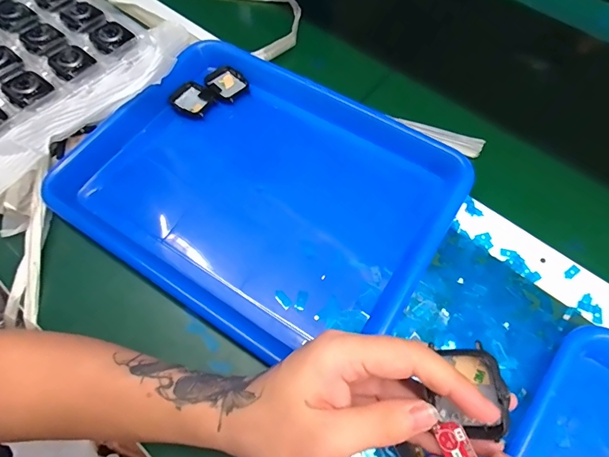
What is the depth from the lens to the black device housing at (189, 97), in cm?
42.9
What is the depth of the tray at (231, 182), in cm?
36.8
